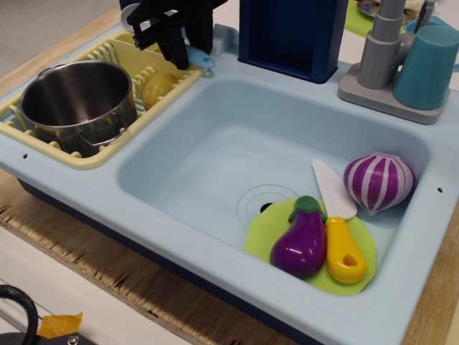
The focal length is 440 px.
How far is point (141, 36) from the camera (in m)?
0.375
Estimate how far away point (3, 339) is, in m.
0.256
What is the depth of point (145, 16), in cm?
36.2
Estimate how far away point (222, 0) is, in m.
0.413
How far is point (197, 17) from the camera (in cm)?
40.3
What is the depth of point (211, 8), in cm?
39.6
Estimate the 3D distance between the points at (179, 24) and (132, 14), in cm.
4.6
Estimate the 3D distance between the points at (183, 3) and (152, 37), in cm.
4.0
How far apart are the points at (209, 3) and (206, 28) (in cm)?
2.2
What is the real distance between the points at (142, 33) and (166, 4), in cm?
3.2
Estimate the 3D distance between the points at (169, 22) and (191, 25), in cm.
4.4
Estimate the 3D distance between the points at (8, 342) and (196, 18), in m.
0.300
